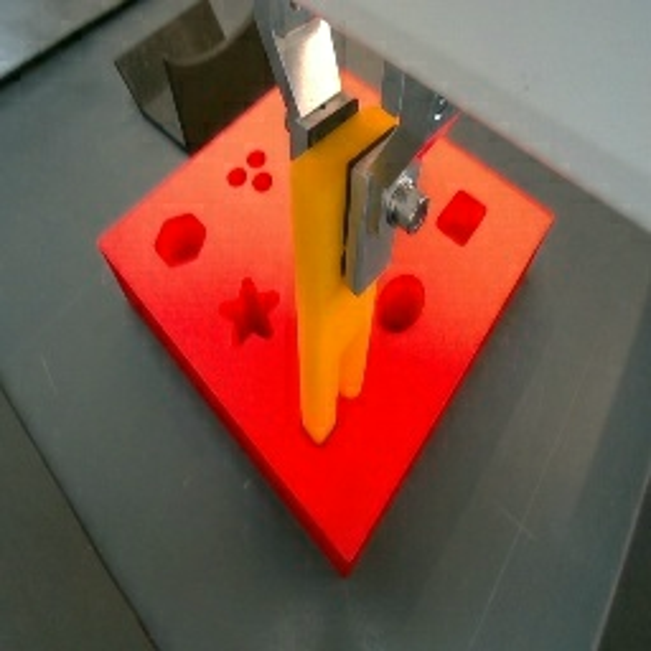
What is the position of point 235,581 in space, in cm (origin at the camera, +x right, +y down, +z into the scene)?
(-4.8, 11.1, 23.1)

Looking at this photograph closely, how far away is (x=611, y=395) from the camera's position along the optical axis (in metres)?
0.276

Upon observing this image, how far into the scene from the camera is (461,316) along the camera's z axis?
9.66 inches

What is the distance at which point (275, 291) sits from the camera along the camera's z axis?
0.254m

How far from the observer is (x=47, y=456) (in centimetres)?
26.2

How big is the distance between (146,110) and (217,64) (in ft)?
0.310

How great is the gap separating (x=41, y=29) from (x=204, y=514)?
1.510 ft

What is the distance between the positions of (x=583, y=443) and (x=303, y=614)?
19.9 centimetres

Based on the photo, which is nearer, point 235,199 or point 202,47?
point 235,199

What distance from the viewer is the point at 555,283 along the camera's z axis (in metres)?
0.317

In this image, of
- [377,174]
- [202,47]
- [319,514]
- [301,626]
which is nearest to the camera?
[377,174]

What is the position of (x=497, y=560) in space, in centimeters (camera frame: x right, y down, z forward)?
(10.6, 10.3, 23.3)

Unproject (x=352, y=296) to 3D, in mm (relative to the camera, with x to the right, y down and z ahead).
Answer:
(14, -10, 159)

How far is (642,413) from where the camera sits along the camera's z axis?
271mm

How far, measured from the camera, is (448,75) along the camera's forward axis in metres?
0.071

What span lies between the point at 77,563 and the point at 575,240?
402 millimetres

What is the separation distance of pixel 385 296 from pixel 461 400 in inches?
3.09

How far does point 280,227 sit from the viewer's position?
0.277 m

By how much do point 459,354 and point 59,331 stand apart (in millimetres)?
289

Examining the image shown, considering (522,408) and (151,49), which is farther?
(151,49)

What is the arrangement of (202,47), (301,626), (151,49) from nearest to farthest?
(301,626) → (151,49) → (202,47)

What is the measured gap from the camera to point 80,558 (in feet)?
0.731

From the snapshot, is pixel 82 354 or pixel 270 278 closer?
pixel 270 278
